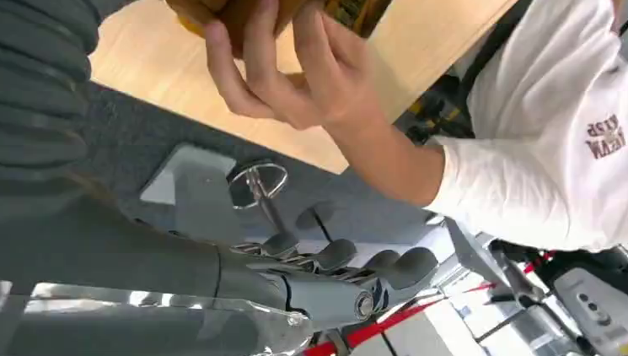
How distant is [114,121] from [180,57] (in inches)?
38.83

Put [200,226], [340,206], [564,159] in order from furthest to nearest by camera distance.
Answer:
1. [340,206]
2. [200,226]
3. [564,159]

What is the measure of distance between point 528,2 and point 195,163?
1227 mm

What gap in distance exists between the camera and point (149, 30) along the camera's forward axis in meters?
0.321

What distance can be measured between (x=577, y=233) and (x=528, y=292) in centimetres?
132.5

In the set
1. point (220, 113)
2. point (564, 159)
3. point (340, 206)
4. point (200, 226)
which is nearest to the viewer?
point (220, 113)

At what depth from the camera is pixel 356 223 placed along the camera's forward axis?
288.4 centimetres

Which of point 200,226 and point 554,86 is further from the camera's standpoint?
point 200,226

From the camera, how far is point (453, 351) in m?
4.315

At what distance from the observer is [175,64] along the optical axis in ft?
1.168

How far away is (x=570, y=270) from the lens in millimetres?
1495

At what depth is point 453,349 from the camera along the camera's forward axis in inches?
170.93

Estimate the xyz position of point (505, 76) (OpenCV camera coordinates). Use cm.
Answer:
(37.4, -19.9, 69.3)

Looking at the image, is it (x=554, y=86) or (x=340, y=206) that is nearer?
(x=554, y=86)

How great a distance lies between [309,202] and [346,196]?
1.000ft

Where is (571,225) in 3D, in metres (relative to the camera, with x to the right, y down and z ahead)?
(0.418, 0.077, 0.571)

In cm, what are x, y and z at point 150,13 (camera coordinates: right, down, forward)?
(-13.8, -14.0, 31.1)

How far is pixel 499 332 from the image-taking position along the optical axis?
4.751 m

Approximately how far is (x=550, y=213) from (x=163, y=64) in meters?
0.586

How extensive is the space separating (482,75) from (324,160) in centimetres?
40.9

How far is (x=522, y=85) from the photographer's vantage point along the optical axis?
66.7cm

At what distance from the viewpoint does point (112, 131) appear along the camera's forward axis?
1.215 metres

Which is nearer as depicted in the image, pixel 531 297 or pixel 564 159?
pixel 564 159
